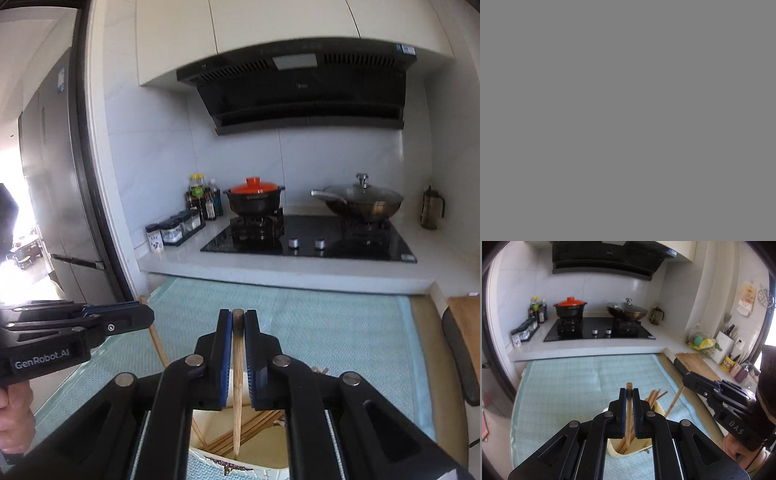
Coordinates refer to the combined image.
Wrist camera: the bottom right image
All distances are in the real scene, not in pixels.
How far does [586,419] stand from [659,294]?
1.271 meters

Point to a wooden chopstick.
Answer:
(628, 417)

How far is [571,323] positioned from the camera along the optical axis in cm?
67.9

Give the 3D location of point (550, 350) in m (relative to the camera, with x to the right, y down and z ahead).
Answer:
(-0.402, -0.064, 0.492)

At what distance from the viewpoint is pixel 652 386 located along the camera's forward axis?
20.41 inches

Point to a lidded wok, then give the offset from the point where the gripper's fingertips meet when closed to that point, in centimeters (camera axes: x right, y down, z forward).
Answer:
[627,310], offset (-0.4, -38.1, 56.4)

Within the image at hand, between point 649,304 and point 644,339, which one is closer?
point 644,339

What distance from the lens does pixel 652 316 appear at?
1.097 metres

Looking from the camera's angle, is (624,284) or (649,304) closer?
(624,284)

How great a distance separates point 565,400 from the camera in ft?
1.215

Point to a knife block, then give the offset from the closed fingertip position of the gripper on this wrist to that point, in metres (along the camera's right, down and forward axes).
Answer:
[722,345], offset (0.753, -0.167, 0.529)

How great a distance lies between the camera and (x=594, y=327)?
77.4 cm

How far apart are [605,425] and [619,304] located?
831mm

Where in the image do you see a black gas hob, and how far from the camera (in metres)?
[599, 331], 0.733 metres

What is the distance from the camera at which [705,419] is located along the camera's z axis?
0.398 m

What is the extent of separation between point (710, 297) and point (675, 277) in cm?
37.6

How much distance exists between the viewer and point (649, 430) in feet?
0.212

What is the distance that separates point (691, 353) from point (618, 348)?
505 millimetres

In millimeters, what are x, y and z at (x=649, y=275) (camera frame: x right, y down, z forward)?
(193, -808, 806)

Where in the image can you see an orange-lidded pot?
[570, 308]

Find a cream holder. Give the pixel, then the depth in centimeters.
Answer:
(616, 452), 18.3 centimeters

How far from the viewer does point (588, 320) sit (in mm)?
871

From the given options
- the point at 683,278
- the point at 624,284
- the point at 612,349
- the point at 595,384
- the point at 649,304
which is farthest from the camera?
the point at 649,304
